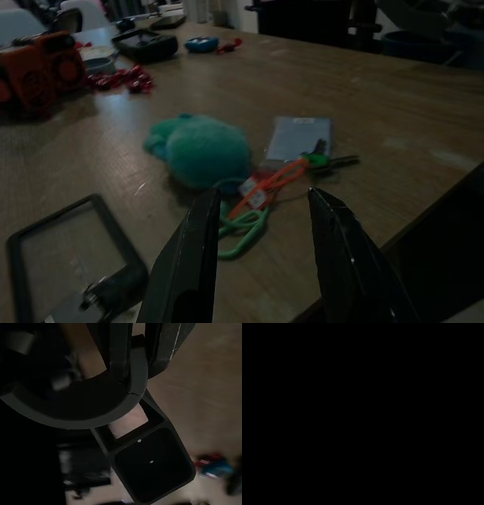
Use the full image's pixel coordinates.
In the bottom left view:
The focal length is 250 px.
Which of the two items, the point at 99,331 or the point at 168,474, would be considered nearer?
the point at 99,331

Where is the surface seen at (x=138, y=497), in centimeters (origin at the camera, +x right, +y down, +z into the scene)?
(1.2, 5.7, 16.9)

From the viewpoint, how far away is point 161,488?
0.17 meters

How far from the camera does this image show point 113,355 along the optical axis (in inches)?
3.07

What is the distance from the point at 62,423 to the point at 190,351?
0.14 meters

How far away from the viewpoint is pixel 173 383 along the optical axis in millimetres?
251

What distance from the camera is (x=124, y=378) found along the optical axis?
0.09 meters

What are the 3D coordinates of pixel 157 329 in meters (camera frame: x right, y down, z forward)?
(0.011, -0.025, 0.073)

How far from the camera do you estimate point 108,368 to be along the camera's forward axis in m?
0.09

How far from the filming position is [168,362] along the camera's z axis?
0.09 meters

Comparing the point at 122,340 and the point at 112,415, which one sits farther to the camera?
the point at 112,415

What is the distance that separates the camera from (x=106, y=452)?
15.6 cm

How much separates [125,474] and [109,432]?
0.097 ft

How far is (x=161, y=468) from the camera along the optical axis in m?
0.16

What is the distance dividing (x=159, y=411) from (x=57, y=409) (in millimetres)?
61

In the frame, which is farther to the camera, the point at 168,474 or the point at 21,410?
the point at 168,474

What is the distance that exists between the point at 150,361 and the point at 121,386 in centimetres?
3.2
